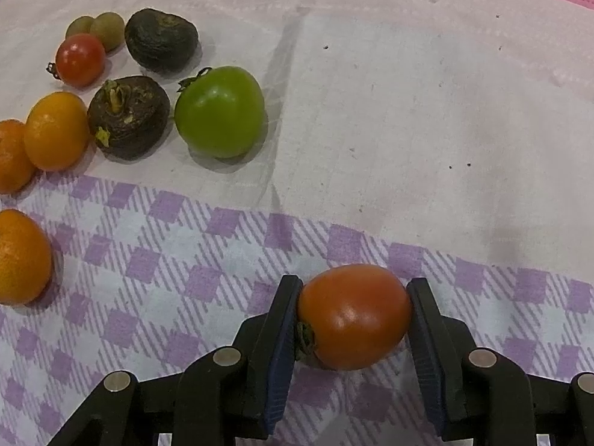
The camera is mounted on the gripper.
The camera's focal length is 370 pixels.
Width-wise, the red-orange tomato seen at <355, 309> comes in at 0.029 m.
The red tomato seen at <81, 56> has a depth from the camera of 0.152 m.
Of the red-orange tomato seen at <355, 309> and the checked purple cloth seen at <162, 273>, the camera is closer to the red-orange tomato.
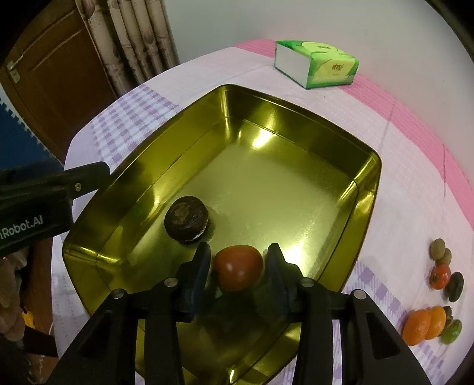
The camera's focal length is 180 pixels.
Width-wise, the red tomato seen at <237, 265> comes in at 0.029 m.
The red tomato seen at <237, 265> has a depth from the camera of 0.099 m.
Of the checked purple cloth seen at <127, 122> and the green cardboard box seen at <313, 64>, the camera is closer to the green cardboard box.
